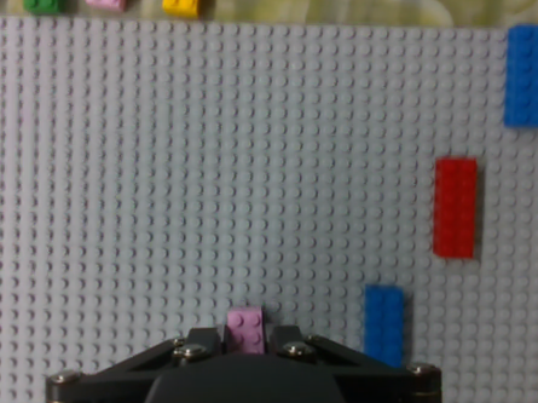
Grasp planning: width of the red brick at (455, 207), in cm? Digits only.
1.8
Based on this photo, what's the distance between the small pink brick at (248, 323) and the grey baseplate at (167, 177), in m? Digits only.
0.078
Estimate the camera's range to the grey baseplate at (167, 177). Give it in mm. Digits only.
259
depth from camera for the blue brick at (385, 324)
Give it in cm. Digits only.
25.3
